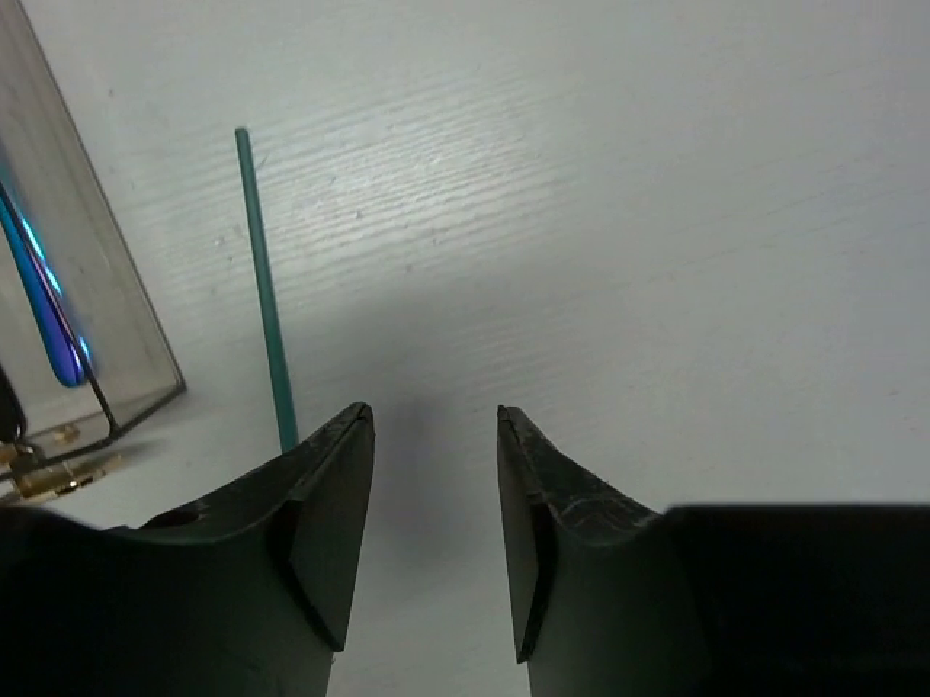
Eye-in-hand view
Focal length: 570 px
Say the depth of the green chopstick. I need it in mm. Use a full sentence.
Relative to the camera, the green chopstick sits at a depth of 223 mm.
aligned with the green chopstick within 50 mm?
nope
